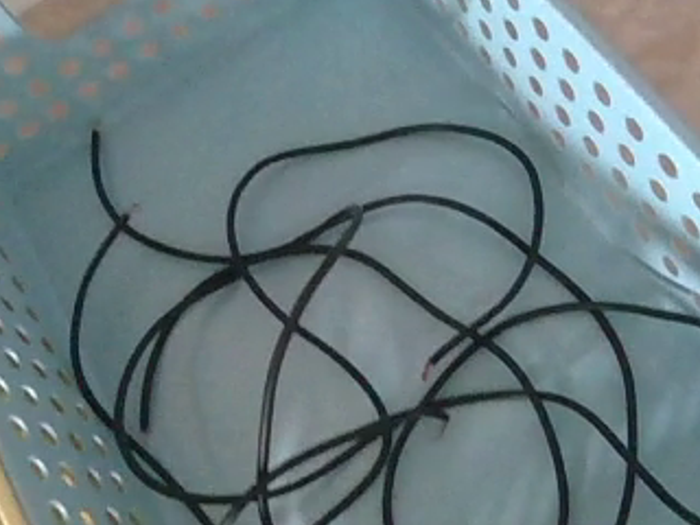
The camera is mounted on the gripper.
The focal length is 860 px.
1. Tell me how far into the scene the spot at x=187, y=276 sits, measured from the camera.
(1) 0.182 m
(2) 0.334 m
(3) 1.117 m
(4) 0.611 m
2
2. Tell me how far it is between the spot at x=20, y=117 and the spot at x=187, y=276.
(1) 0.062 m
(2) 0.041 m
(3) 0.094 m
3
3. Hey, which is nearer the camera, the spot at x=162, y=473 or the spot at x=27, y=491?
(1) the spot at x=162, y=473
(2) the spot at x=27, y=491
2
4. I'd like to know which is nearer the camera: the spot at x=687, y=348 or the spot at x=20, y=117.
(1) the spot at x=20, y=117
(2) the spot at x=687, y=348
2
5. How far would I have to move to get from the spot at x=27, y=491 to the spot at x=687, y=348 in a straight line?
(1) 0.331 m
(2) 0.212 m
2
